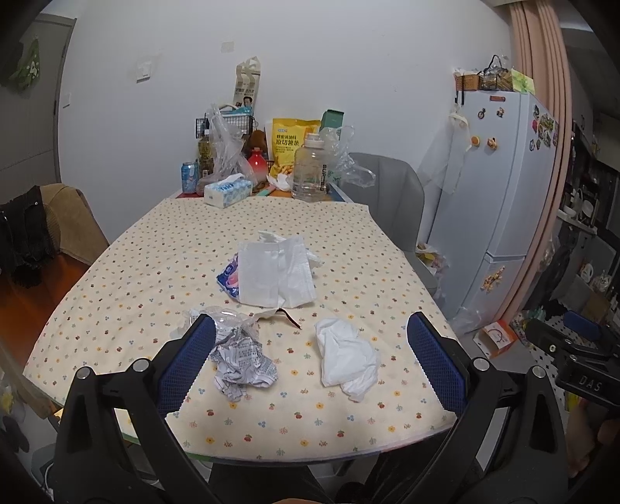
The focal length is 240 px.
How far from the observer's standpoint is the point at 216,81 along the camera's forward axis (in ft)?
2.96

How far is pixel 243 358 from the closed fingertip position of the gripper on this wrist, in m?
0.12

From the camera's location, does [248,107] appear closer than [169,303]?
No

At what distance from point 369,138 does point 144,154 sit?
123.9cm

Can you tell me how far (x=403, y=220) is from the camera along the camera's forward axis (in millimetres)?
1177

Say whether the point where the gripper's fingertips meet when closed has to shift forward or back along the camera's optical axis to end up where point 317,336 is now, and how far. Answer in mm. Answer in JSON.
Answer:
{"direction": "forward", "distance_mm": 123}

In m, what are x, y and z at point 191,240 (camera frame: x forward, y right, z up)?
(0.477, -0.260, 0.018)

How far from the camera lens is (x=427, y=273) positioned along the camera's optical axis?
1.02m

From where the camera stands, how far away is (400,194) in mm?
1161

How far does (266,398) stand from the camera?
0.685ft

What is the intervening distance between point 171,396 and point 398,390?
249mm

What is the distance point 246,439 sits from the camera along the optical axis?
164 millimetres

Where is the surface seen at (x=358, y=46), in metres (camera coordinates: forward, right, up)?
(0.886, 0.251, 1.048)

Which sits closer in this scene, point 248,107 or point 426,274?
point 248,107

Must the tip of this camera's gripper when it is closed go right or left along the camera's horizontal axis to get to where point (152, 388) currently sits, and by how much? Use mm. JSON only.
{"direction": "left", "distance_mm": 51}

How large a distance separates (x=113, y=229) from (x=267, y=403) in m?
1.59

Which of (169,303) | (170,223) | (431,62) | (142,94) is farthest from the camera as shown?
(431,62)

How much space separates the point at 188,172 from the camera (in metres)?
0.73

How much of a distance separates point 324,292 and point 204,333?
29.0 cm

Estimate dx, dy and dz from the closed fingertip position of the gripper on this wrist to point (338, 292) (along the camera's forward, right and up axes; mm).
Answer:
(251, 46, -36)

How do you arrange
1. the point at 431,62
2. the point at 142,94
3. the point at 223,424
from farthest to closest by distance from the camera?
1. the point at 431,62
2. the point at 142,94
3. the point at 223,424

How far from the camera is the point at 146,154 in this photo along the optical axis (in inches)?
39.89

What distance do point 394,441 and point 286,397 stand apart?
0.12 m

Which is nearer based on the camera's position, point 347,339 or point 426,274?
point 347,339

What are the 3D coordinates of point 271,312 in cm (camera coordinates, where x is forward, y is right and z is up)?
(30.7, -5.1, -8.4)

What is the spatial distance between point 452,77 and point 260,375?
166.4 cm

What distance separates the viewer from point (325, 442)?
17.0 cm
